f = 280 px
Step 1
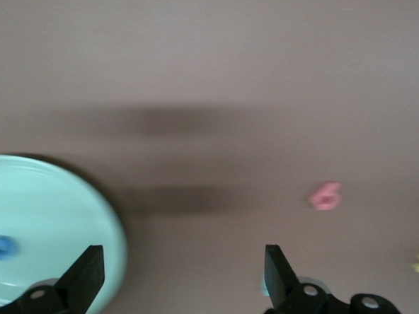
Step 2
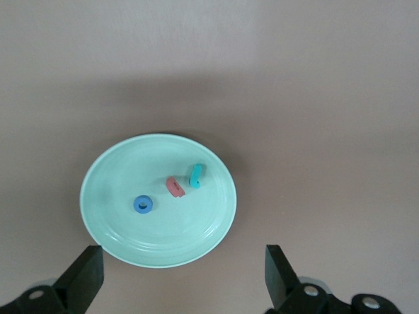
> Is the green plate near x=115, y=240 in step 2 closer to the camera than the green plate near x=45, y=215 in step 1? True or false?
False.
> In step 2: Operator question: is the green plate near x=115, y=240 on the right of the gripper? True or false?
False.
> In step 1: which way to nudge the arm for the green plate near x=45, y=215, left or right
Left.
